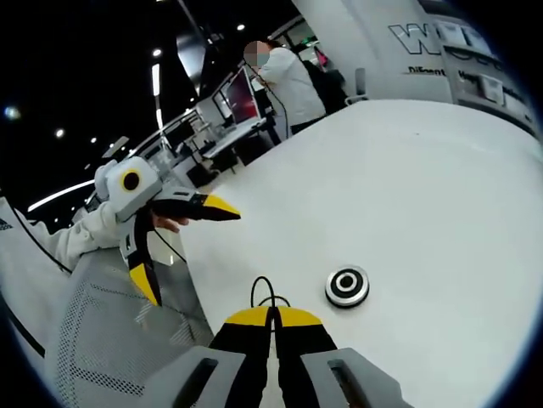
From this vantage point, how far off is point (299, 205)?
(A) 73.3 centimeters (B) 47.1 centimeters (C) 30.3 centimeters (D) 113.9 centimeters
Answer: (C) 30.3 centimeters
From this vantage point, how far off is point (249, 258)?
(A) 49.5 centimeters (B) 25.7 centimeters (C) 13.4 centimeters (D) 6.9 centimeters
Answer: (B) 25.7 centimeters
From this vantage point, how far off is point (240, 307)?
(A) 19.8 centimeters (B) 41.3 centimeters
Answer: (A) 19.8 centimeters
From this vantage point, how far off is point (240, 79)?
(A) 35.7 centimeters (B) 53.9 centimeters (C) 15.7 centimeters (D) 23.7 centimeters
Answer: (B) 53.9 centimeters
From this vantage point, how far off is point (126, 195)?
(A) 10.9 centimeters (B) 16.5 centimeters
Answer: (B) 16.5 centimeters
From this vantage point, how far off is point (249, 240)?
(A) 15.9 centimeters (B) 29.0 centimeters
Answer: (B) 29.0 centimeters
